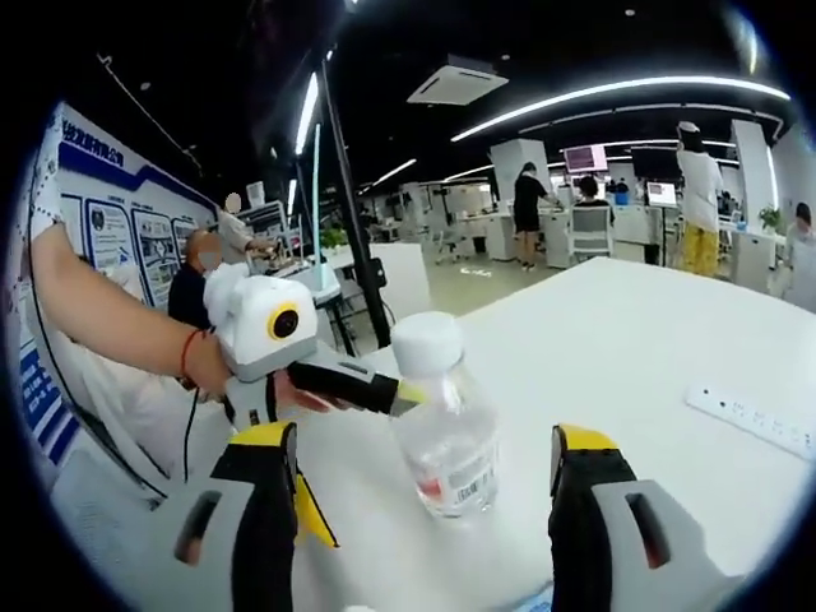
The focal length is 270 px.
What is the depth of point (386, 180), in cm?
511.0
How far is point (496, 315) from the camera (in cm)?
53.4
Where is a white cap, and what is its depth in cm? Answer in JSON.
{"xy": [426, 341], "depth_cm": 11.0}
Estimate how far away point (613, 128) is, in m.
3.486
